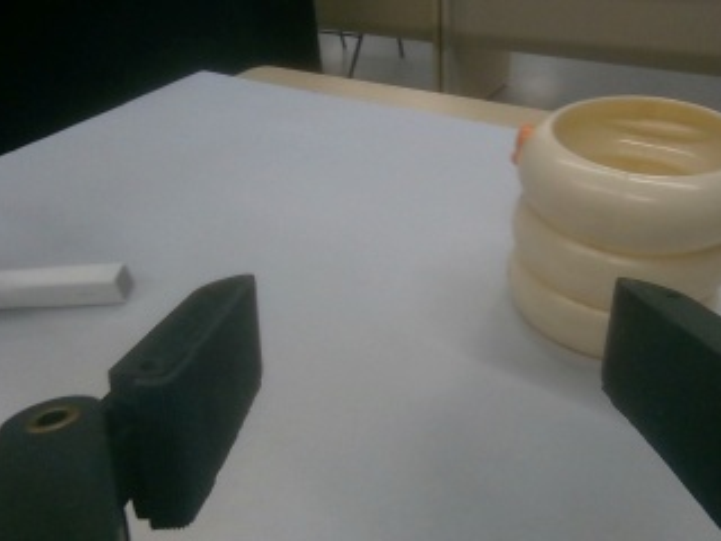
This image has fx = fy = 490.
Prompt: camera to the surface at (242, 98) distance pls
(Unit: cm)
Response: Around 57.0 cm.

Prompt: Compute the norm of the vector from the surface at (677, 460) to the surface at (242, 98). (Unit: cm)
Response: Around 57.5 cm.

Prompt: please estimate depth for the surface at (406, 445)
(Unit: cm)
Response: Around 21.9 cm.

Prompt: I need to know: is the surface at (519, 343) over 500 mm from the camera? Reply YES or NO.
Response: NO.

